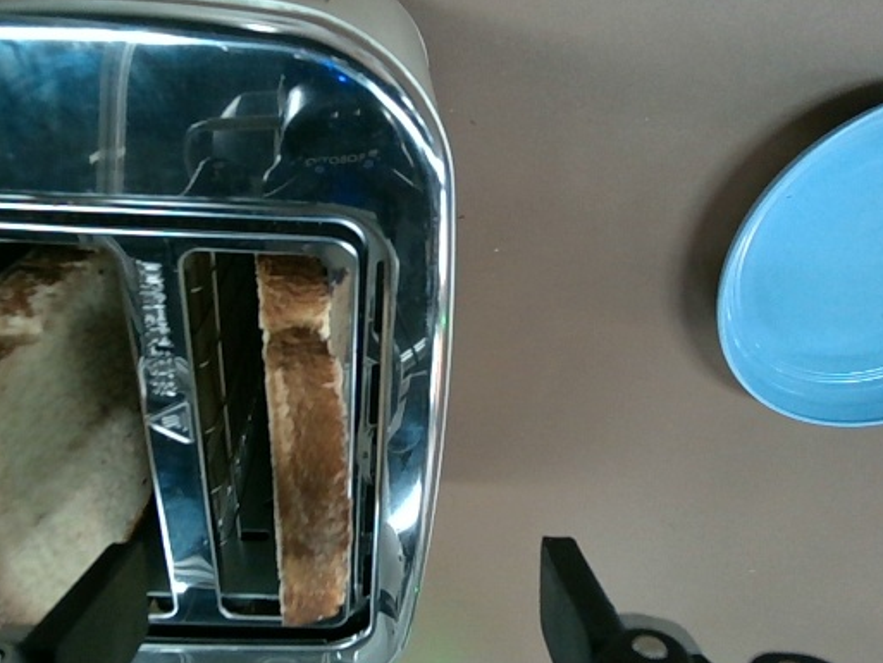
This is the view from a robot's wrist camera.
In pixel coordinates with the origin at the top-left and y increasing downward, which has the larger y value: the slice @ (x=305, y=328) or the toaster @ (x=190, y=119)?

the slice

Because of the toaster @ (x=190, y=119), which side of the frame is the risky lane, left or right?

left

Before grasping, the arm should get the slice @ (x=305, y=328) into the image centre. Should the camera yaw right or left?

left

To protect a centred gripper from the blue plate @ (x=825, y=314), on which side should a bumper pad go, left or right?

right

